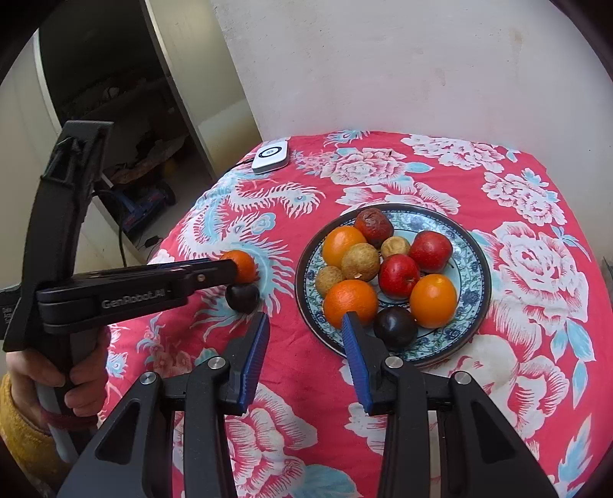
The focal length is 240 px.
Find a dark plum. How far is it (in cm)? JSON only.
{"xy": [242, 297], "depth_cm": 17.6}
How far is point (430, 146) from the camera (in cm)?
30.8
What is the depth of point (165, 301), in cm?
10.2
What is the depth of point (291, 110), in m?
0.393
